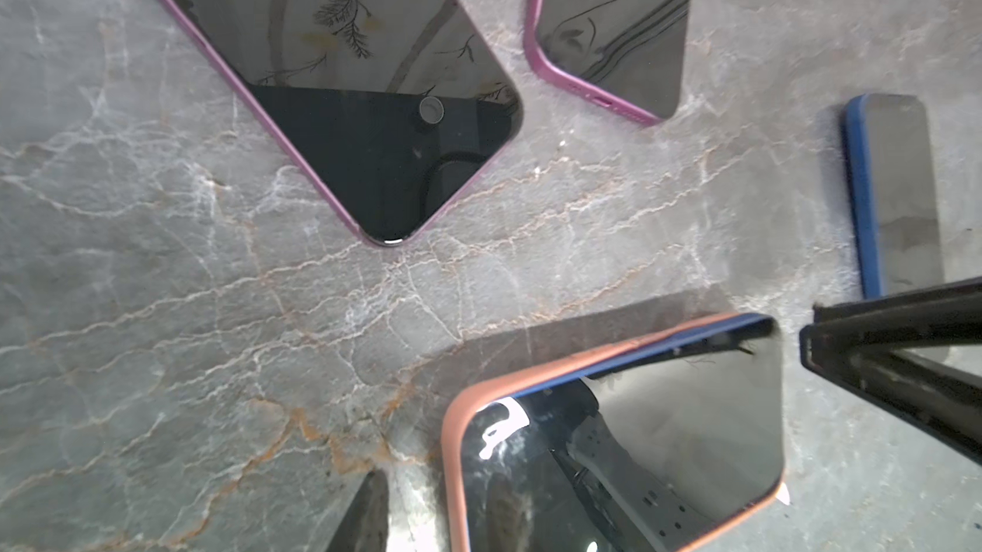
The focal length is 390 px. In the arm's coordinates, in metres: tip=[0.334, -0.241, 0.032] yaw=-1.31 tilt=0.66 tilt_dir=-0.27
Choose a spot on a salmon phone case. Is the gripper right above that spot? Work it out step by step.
Salmon phone case: at (453, 467)
Going straight down, the gripper lands at: (401, 456)
Gap right in the image ≈ 0.012 m
Gap up in the image ≈ -0.001 m
Image right, in the arm's axes = (cos(yaw), sin(yaw)) = (cos(-1.31), sin(-1.31)) = (0.258, -0.966)
Image up, in the arm's axes = (-sin(yaw), cos(yaw)) = (0.966, 0.258)
Move = gap right * image right + gap up * image up = 0.012 * (0.258, -0.966) + (-0.001) * (0.966, 0.258) = (0.002, -0.012) m
New position = tip + move = (0.334, -0.241) + (0.002, -0.012) = (0.336, -0.253) m
Length of the move = sqrt(0.002^2 + (-0.012)^2) = 0.012 m
Lined up (within 0.02 m)? 0.012 < 0.02, so yes
